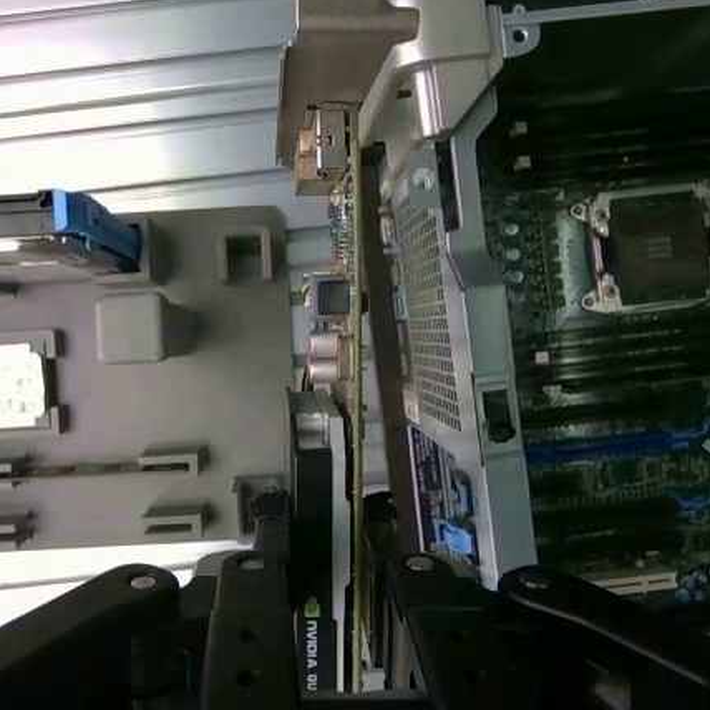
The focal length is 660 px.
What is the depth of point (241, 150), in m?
0.42
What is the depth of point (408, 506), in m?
0.40
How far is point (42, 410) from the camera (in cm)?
39.3
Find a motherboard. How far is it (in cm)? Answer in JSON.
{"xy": [652, 224], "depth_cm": 39.6}
